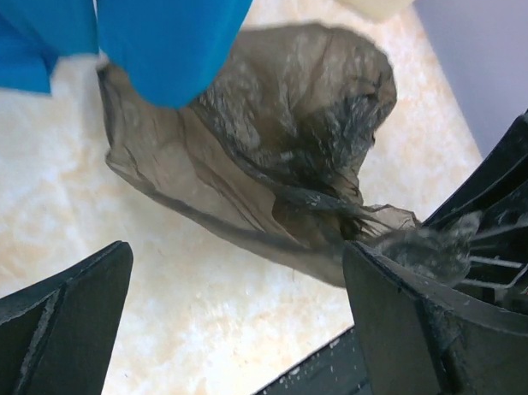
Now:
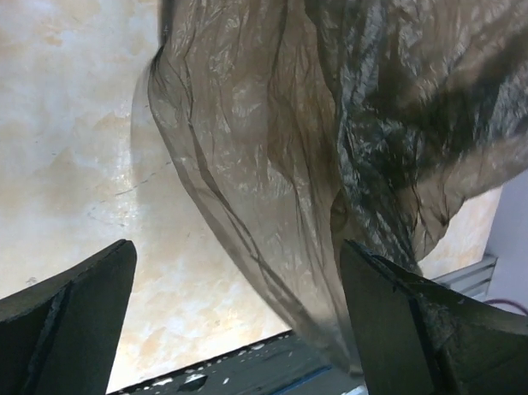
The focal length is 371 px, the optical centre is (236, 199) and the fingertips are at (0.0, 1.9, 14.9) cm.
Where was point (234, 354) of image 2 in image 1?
[276, 383]
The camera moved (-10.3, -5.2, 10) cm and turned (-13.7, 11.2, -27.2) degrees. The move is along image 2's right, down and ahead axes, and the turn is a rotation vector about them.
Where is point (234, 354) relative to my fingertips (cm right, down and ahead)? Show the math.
Match in image 1: (276, 383)
Lens distortion: small
With the camera's turn undone = (276, 383) rotated by (13.7, -11.2, 27.2) degrees = (142, 269)
Shift in x = 142 - 234 = -92 px
Pixels from centre = 142 - 236 = -94 px
Depth = (focal length * move right - pixels from centre * move ahead) / shift = (371 * (-10.3) - (-94) * 10) / (-92) = (-3821.3 - (-940)) / (-92) = -2881.3 / (-92) = 31.3 cm
Right of the camera = (x - centre x) * depth / focal length = (234 - 236) * 31.3 / 371 = -0.2 cm
Down from the camera = (y - centre y) * depth / focal length = (354 - 199) * 31.3 / 371 = 13.1 cm
Offset = (right, down, depth) - fingertips = (-0.2, 13.1, 31.3) - (0.0, 1.9, 14.9) = (-0.2, 11.2, 16.4) cm
Would closing now pinch that exact spot? no
